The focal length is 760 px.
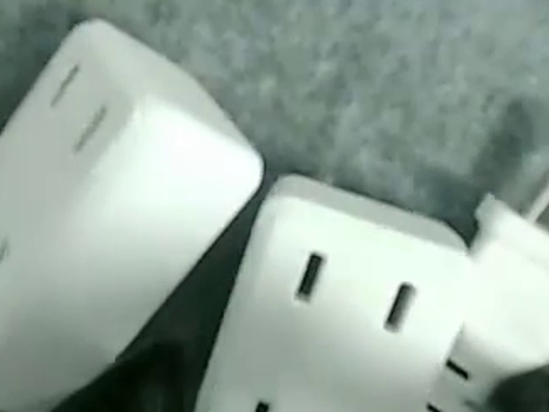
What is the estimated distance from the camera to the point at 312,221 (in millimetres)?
101

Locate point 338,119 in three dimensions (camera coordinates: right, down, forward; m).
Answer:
(0.010, -0.013, 0.116)

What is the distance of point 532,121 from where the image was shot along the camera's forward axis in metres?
0.114

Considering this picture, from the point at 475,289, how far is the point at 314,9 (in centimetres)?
4.7

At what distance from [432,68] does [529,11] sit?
15 millimetres

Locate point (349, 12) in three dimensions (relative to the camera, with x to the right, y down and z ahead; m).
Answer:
(0.011, -0.028, 0.114)

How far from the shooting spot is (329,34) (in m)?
0.115

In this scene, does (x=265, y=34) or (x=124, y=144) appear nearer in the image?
(x=124, y=144)

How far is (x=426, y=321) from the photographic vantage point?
4.03 inches

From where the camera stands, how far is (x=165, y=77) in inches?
4.08

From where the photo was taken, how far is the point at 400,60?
11.5cm

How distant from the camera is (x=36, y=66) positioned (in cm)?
11.9

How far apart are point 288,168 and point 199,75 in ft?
0.065

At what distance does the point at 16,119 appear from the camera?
10.9 cm

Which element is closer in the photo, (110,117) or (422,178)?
(110,117)

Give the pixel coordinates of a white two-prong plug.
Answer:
[546,268]

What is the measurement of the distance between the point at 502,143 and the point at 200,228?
1.88 inches
